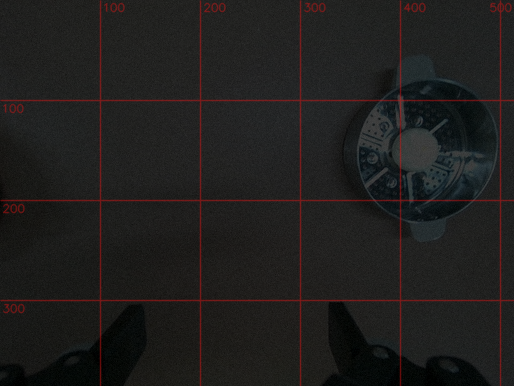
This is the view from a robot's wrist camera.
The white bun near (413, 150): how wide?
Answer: about 7.6 centimetres
